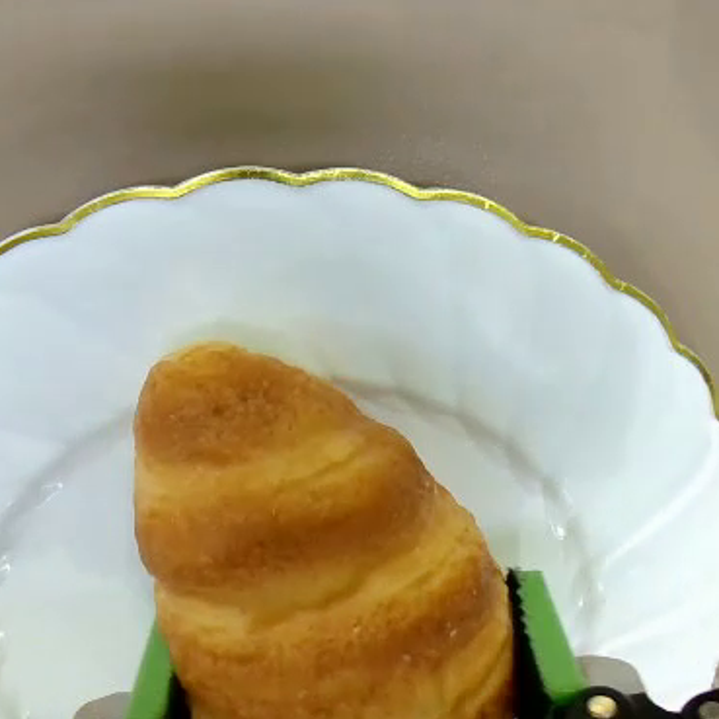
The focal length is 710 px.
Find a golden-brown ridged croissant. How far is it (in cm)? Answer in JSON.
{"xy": [336, 620], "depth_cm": 10.5}
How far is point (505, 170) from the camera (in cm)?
12.3
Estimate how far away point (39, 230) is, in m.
0.112
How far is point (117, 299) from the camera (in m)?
0.116
